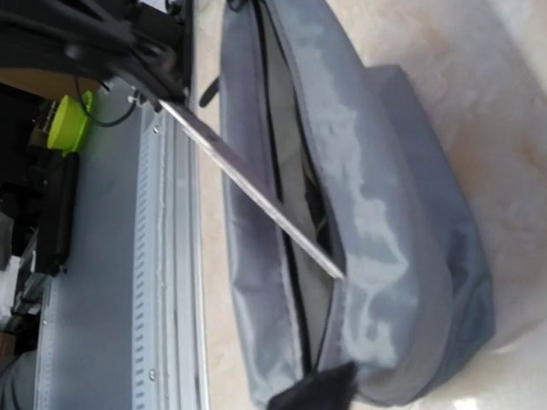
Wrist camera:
* **3D distance between point <225, 311> and point <379, 280> (m):** 0.22
* **nearer of point <499, 97> and point <243, 168>:** point <243, 168>
* **point <289, 101>–point <316, 194> distance (m):** 0.04
* **deeper of point <289, 101> and point <225, 311>:** point <225, 311>
* **farther one between point <379, 280> and point <316, 194>:** point <316, 194>
